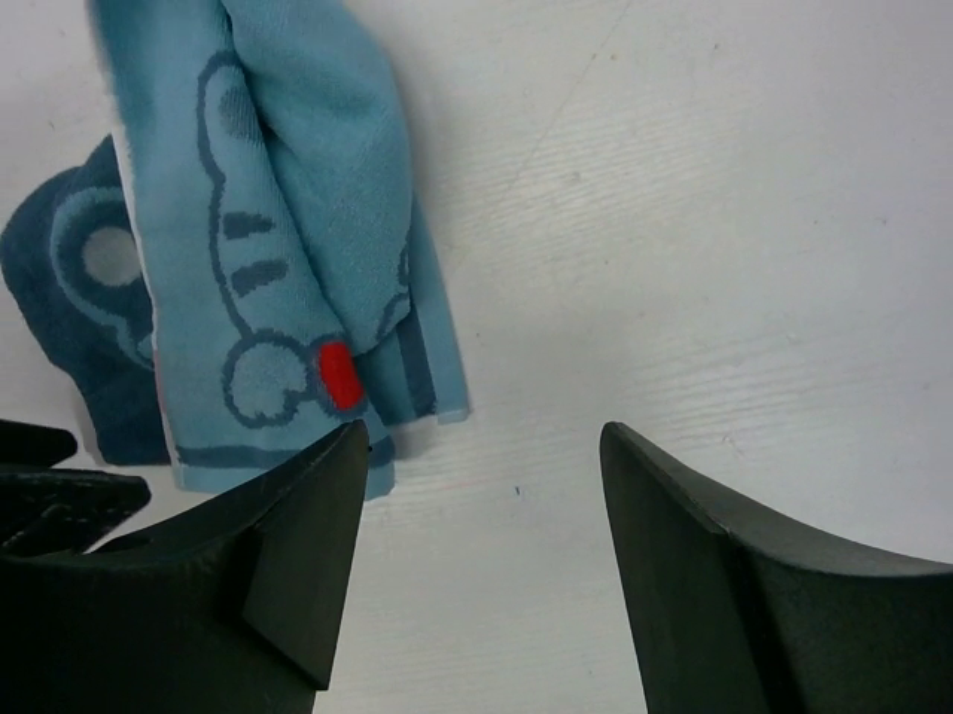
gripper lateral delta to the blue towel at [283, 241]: Left by 7.9 cm
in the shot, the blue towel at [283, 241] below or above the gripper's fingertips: Above
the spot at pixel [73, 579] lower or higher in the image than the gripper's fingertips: Lower
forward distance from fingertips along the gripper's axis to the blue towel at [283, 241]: 10.2 cm
